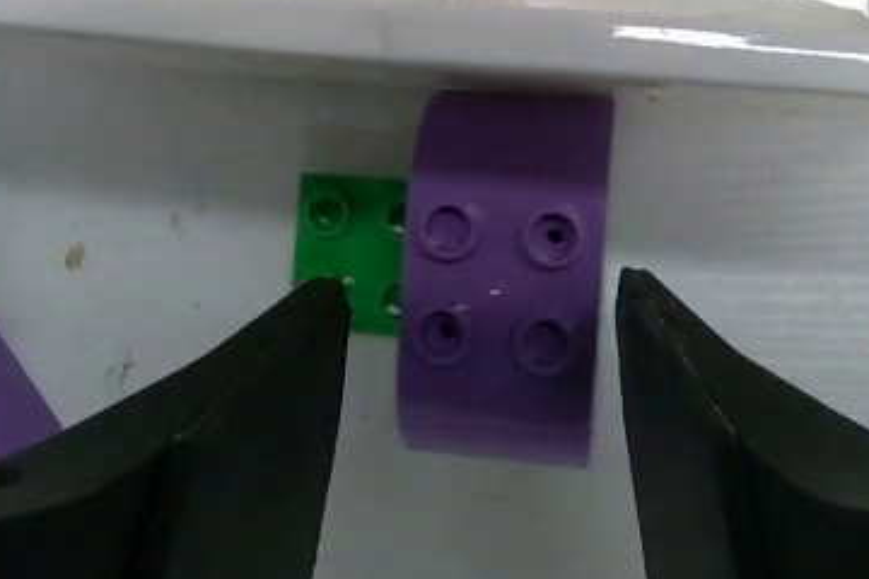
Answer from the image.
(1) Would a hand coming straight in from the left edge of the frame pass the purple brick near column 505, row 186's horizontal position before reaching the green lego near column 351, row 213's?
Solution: no
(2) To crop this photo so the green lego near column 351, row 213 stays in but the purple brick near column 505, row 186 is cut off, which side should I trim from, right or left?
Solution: right
